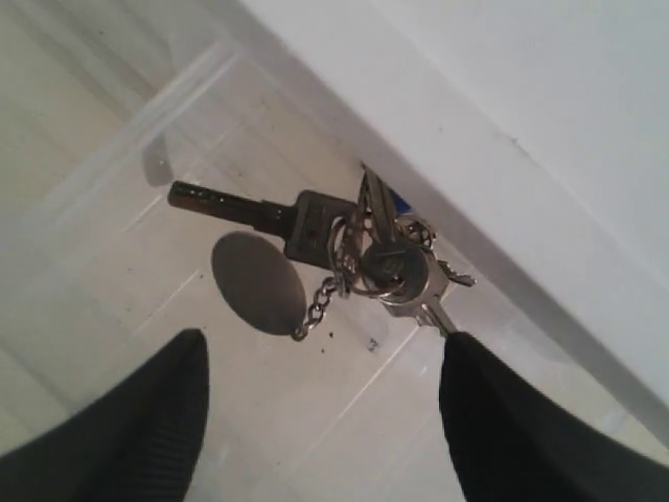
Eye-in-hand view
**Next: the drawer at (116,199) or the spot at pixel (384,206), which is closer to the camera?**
That's the spot at pixel (384,206).

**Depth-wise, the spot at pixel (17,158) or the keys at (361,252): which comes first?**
The keys at (361,252) is the nearer one.

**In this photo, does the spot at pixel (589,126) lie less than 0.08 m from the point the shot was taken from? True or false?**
false

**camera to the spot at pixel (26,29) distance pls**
The spot at pixel (26,29) sits about 0.30 m away.

